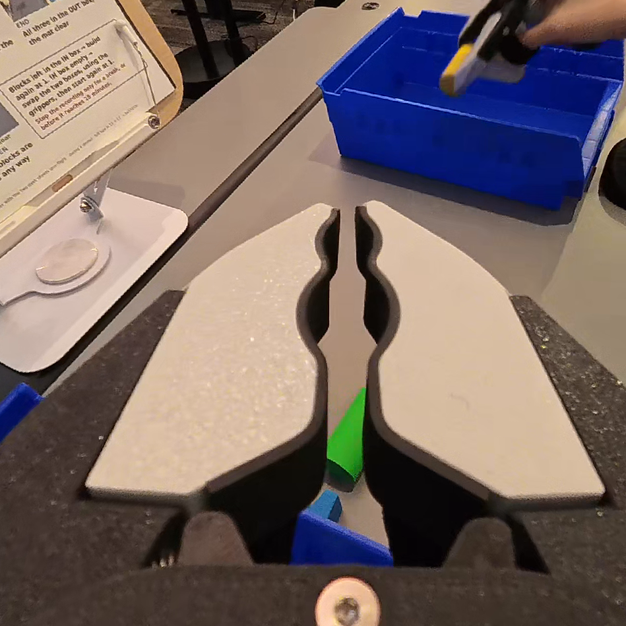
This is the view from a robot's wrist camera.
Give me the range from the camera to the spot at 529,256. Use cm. It's 49.7 cm away.
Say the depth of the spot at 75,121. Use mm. 442 mm or so.
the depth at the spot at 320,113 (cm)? Close to 70.2 cm.
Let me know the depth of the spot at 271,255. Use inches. Around 4.2 in.
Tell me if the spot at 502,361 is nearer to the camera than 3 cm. no
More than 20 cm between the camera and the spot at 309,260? no
